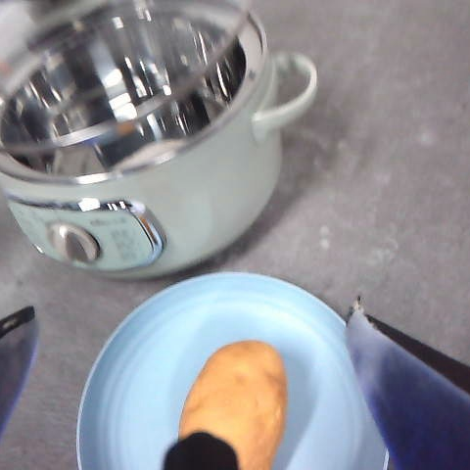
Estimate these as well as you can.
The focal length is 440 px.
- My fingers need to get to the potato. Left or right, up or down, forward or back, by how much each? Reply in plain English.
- That's 2.5 centimetres right, 10.8 centimetres down and 8.8 centimetres forward.
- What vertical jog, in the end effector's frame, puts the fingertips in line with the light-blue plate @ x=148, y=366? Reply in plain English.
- Approximately 14.4 centimetres down.
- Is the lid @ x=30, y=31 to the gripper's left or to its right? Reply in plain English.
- Left.
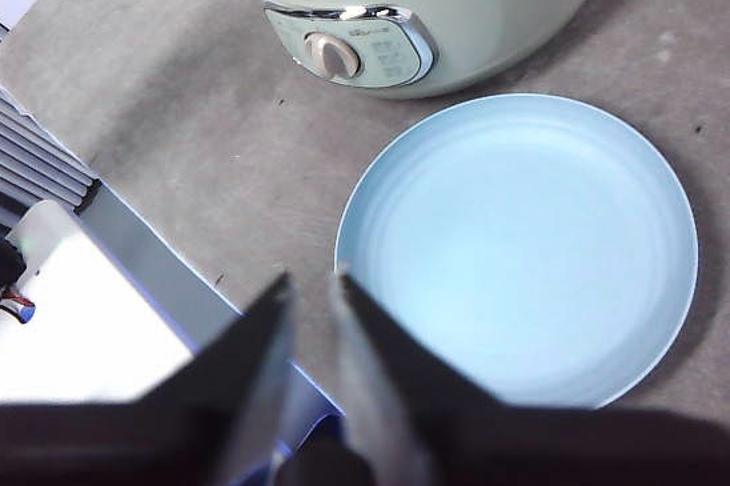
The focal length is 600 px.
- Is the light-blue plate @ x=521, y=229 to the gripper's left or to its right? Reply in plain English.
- Right.
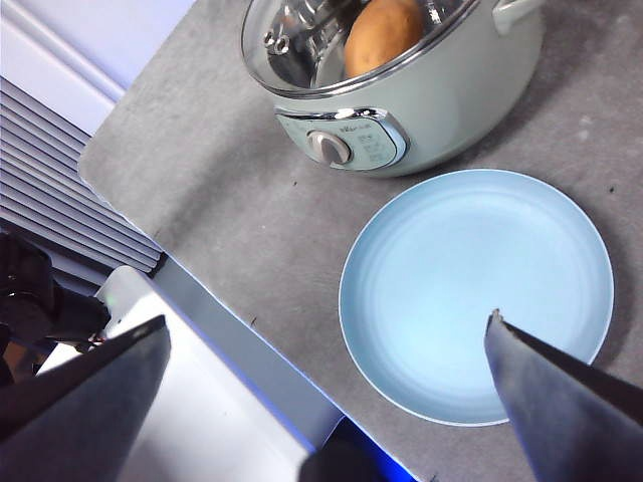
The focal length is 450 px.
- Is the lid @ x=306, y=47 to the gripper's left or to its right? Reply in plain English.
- Left.
